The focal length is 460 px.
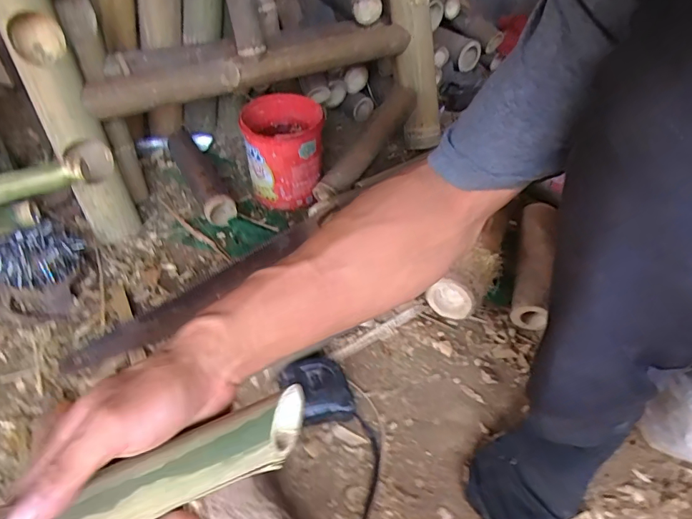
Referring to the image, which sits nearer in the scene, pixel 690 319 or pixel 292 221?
pixel 690 319

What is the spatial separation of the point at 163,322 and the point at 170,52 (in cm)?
45.1

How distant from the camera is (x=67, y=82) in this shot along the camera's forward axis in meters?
0.620

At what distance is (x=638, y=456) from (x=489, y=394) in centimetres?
16.5

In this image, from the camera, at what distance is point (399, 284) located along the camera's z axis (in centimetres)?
33.2

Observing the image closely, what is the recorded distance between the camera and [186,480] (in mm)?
237

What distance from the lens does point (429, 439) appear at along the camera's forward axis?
0.540 metres

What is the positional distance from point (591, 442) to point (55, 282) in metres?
0.676

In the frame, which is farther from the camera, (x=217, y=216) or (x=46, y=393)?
(x=217, y=216)

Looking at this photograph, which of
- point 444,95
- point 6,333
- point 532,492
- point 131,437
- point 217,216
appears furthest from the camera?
point 444,95

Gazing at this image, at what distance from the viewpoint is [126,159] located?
2.508 ft

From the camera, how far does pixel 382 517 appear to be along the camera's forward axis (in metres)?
0.474

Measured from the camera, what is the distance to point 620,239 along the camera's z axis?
237mm

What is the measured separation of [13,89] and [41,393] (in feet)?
2.901

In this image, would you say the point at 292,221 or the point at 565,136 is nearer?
the point at 565,136

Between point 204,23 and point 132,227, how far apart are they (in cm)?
48.8

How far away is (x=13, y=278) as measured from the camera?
60.4 centimetres

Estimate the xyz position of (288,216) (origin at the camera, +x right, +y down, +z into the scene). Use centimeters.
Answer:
(-10.3, -7.5, 80.6)

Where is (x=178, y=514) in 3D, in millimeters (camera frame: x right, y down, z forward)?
(-89, 136, 236)

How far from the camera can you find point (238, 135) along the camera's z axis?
104.6cm

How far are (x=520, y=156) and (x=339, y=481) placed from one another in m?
0.385

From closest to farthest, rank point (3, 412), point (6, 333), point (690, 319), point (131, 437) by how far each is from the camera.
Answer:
point (131, 437)
point (690, 319)
point (3, 412)
point (6, 333)

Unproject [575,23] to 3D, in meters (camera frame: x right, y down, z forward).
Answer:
(0.126, -0.130, 0.263)
